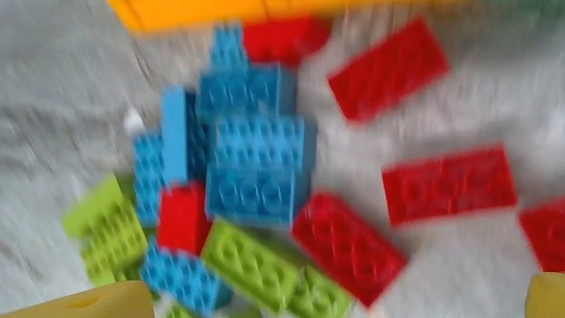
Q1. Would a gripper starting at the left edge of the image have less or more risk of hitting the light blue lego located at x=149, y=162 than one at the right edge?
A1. more

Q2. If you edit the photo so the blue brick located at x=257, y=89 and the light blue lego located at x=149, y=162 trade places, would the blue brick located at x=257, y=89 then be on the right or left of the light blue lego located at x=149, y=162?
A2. left

